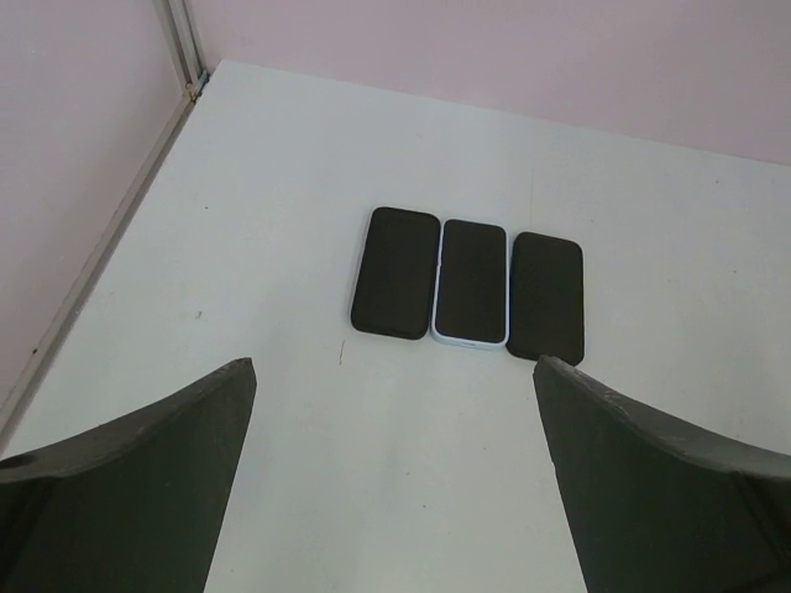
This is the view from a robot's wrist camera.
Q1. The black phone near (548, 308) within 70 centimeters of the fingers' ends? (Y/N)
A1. Y

